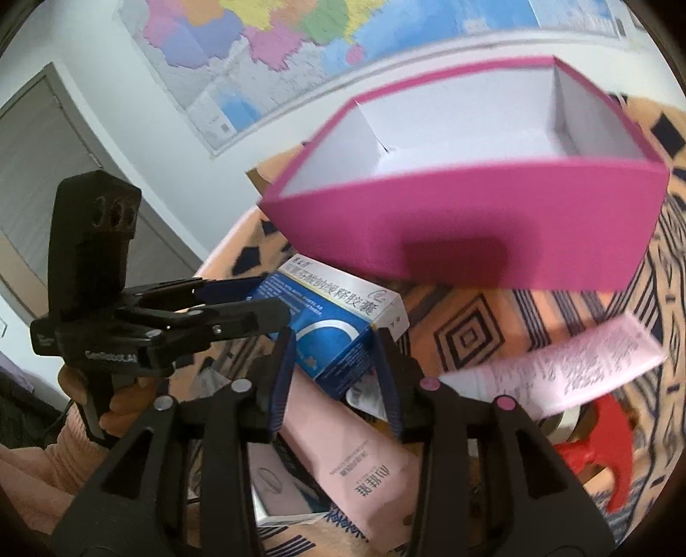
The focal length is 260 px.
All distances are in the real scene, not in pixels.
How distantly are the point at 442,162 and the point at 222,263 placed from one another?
0.377 m

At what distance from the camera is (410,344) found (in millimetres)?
178

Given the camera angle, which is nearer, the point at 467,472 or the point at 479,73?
the point at 467,472

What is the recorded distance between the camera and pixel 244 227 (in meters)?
0.480

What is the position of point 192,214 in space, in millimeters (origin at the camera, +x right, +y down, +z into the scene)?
(-635, -249, 1058)

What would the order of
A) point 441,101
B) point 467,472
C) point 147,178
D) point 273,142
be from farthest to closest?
point 147,178 > point 273,142 > point 441,101 > point 467,472

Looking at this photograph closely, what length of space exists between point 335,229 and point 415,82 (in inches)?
9.50

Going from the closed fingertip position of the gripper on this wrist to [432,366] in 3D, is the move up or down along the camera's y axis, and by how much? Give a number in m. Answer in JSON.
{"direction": "down", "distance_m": 0.028}

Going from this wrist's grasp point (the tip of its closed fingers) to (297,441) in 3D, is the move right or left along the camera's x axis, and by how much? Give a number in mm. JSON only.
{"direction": "left", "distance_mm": 23}

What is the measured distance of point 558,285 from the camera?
13.1 centimetres

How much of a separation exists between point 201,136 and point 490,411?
0.794 meters

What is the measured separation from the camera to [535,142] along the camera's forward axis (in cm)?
22.1

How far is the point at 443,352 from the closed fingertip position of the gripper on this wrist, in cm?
8.2

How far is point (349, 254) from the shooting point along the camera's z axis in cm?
21.6

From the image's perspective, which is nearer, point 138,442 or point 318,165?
point 138,442

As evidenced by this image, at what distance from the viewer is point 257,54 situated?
0.345m

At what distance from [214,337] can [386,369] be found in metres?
0.080

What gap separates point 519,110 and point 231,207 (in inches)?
33.06

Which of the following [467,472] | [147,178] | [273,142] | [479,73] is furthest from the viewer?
[147,178]

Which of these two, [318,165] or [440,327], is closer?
[440,327]

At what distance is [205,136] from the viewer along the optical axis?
1.941ft

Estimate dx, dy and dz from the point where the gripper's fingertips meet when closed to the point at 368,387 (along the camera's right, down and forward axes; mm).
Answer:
(21, 37, 21)

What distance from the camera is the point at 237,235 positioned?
472 millimetres

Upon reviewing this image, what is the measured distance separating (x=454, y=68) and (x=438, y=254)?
24.7 centimetres

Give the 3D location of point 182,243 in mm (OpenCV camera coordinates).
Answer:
(-816, -141, 1271)

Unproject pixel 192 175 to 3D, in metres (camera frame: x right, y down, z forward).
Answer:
(-0.489, -0.329, 0.789)

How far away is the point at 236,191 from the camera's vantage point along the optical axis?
744 mm
